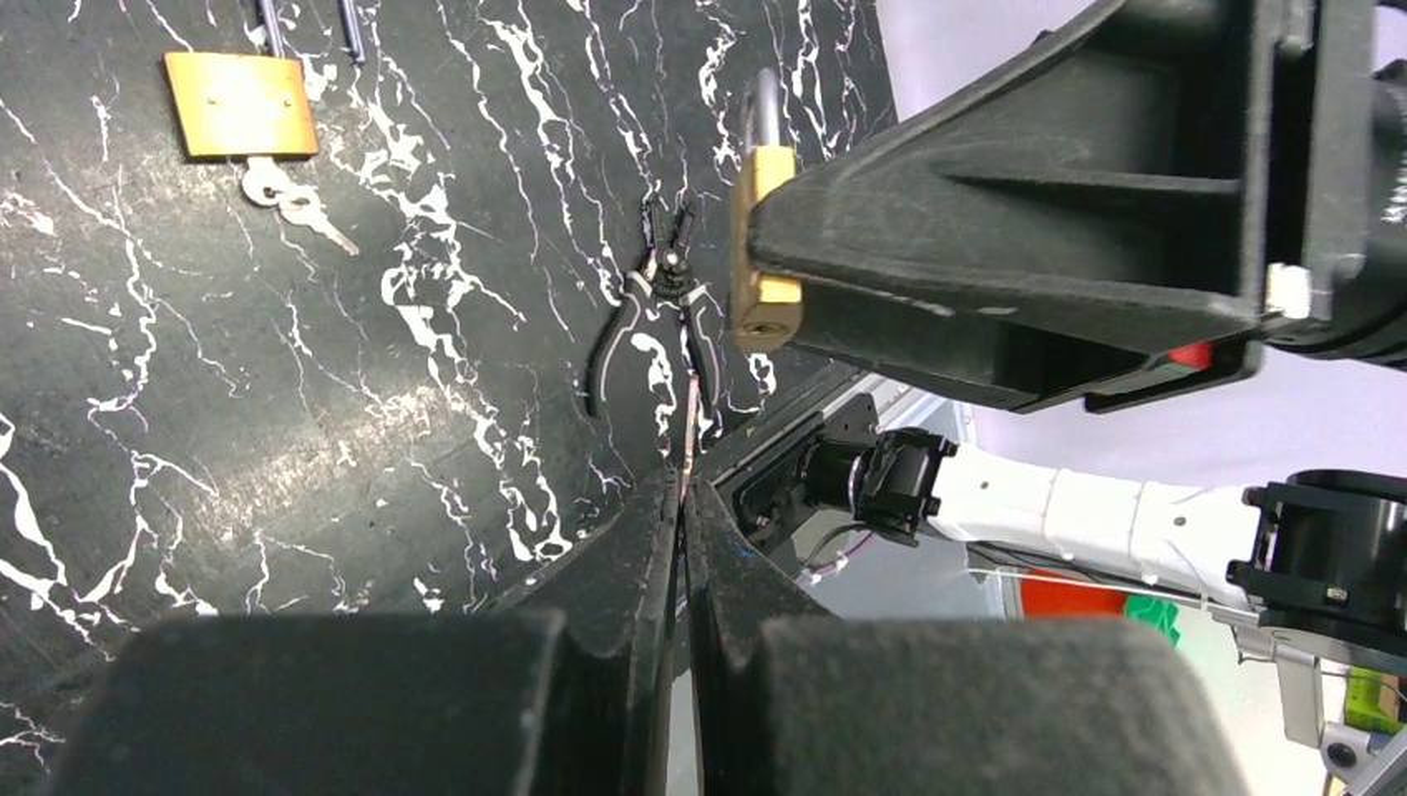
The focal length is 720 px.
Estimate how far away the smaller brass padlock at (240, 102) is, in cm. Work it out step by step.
Real size ≈ 4.6 cm
Edges: (240, 56), (242, 155)
Size in the image = √((242 − 240)² + (155 − 56)²) = 99 px
Distance = focal length × real size ÷ size in the image = 720 × 4.6 ÷ 99 = 33.5 cm
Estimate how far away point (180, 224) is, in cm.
33.6
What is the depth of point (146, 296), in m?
0.33
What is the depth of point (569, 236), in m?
0.48
